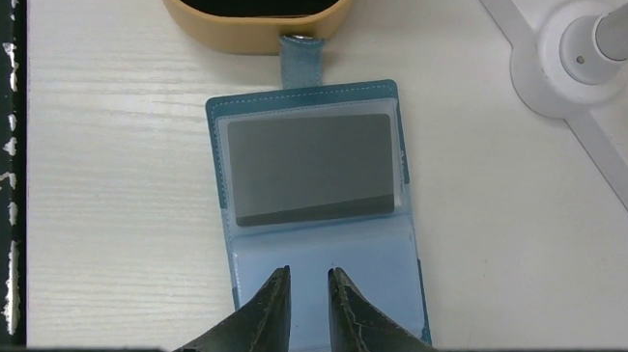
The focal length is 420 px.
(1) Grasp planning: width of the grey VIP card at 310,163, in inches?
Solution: 2.1 inches
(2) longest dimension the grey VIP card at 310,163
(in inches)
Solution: 3.3 inches
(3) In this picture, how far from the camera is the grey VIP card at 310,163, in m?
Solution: 0.217 metres
